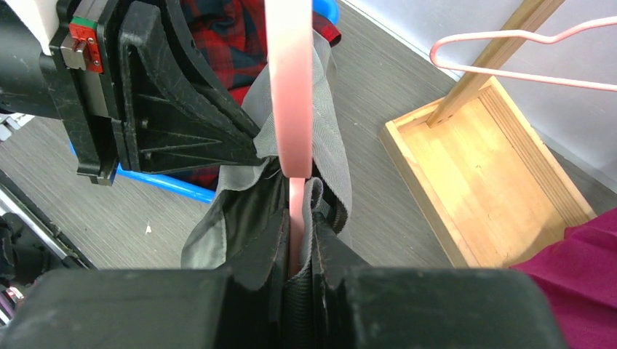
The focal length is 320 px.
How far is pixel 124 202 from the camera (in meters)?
0.55

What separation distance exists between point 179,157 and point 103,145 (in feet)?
0.13

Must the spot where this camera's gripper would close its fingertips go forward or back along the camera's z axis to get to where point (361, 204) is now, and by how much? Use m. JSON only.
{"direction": "forward", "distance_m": 0.409}

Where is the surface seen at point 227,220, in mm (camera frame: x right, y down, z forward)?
(-55, 30, 222)

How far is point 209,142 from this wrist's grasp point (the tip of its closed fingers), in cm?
7.0

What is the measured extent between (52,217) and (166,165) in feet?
1.67

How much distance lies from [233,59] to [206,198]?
25.4cm

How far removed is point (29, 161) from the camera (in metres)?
0.57

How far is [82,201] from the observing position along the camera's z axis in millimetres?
549

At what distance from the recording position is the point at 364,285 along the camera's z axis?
3.6cm

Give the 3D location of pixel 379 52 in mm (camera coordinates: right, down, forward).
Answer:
(154, -259, 645)

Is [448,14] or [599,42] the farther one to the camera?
[448,14]

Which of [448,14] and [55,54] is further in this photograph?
[448,14]

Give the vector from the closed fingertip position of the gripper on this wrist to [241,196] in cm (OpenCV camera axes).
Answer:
(-4.1, -0.5, 7.0)

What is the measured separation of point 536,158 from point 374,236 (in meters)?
0.33

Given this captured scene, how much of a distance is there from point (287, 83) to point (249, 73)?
491mm

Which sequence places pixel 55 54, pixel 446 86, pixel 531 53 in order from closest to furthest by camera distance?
pixel 55 54
pixel 531 53
pixel 446 86

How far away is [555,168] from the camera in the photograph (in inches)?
21.34

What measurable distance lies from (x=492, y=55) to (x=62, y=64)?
428 millimetres

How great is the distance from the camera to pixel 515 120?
566mm

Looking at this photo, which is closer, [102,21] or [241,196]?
[102,21]

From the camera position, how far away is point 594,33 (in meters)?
0.44

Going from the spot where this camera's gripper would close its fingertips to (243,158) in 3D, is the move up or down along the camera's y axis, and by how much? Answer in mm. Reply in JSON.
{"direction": "up", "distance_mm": 30}

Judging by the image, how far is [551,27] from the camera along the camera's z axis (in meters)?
0.47

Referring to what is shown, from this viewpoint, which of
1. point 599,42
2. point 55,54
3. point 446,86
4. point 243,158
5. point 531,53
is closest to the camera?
point 55,54

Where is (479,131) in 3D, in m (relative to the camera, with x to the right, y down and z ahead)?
(0.331, -0.088, 0.591)

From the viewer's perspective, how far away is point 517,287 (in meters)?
0.03
